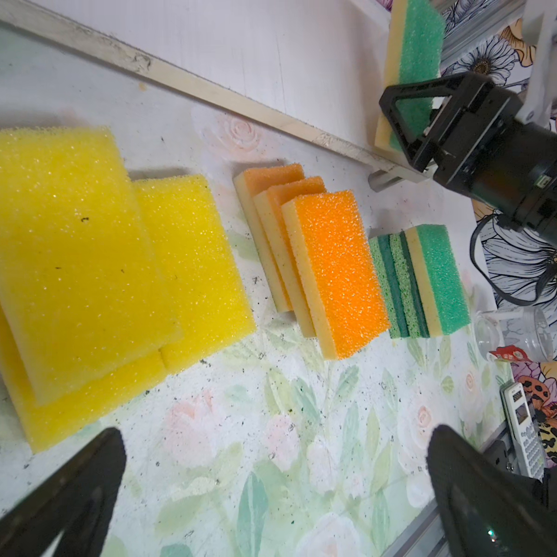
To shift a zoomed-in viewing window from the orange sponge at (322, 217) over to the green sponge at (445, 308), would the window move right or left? right
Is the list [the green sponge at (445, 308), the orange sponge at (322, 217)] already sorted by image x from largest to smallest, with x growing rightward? yes
